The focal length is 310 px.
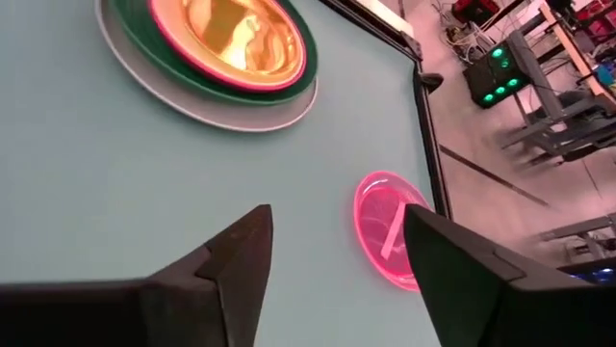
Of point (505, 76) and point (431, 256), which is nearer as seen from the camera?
point (431, 256)

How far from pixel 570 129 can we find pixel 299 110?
356.1cm

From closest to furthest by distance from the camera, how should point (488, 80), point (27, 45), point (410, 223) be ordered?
point (410, 223) < point (27, 45) < point (488, 80)

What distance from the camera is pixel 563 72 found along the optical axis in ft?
10.56

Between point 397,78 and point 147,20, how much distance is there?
44.9cm

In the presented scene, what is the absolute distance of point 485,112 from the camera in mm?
3240

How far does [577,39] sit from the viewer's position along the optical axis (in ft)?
9.61

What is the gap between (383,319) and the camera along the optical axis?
0.34m

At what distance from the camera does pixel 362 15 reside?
25.13 inches

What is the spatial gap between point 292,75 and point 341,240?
206 mm

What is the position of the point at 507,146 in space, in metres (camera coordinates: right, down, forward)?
(2.046, -0.284, 3.143)

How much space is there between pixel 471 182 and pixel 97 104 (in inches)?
100.82

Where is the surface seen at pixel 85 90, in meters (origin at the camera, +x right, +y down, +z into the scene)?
(-0.195, -0.074, 0.276)

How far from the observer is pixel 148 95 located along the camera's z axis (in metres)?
0.31

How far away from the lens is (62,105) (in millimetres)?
260

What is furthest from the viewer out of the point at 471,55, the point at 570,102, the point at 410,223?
the point at 471,55

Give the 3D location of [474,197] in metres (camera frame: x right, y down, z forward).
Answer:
(1.249, 0.169, 2.307)

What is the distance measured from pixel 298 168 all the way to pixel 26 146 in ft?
0.80

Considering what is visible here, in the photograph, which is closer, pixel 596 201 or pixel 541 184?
pixel 541 184

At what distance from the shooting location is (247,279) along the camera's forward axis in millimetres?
76

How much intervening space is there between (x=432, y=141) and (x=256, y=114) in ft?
1.13

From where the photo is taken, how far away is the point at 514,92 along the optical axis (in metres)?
3.08

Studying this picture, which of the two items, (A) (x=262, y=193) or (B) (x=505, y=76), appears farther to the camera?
(B) (x=505, y=76)
